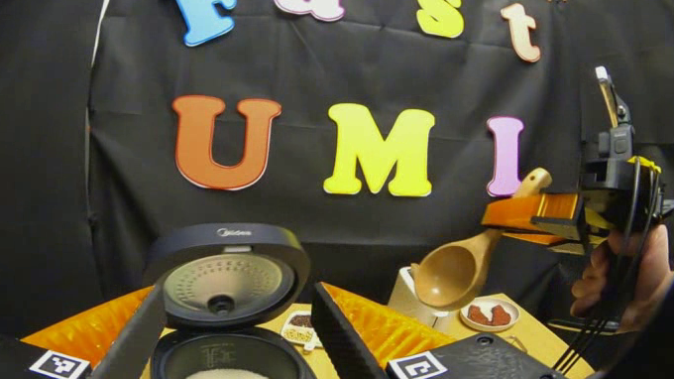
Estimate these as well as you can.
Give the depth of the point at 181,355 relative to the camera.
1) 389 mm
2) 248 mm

1

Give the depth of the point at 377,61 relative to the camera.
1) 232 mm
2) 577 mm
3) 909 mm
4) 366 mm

3

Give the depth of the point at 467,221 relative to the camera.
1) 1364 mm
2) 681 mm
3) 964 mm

3

